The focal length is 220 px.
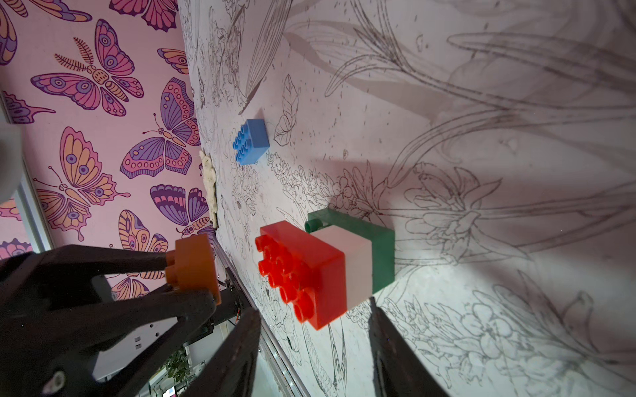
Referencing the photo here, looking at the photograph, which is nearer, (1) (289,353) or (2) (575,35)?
(2) (575,35)

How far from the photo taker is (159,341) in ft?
0.395

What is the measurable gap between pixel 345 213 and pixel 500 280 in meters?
0.091

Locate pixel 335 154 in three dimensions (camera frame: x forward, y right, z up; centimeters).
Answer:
(16.1, 1.6, 2.7)

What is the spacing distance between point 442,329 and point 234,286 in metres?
0.513

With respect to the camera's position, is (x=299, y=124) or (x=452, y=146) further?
(x=299, y=124)

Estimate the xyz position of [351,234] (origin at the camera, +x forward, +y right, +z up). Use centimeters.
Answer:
(12.9, 2.2, -2.1)

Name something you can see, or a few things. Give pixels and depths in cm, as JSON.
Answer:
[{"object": "long red brick", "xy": [310, 275], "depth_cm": 10.1}, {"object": "long green brick", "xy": [366, 233], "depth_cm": 13.0}, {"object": "white brick", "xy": [355, 262], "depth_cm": 11.3}]

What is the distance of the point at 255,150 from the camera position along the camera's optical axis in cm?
25.1

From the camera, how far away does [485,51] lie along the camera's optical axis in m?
0.081

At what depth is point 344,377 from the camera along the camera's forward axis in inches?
8.09

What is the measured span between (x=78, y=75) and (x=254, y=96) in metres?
0.599

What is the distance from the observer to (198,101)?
56.7 cm

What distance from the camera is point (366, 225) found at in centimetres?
14.0

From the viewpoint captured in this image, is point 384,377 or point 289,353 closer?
point 384,377

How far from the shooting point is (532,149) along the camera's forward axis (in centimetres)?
7.5

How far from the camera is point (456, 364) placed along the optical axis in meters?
0.112

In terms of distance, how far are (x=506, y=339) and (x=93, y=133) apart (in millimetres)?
834
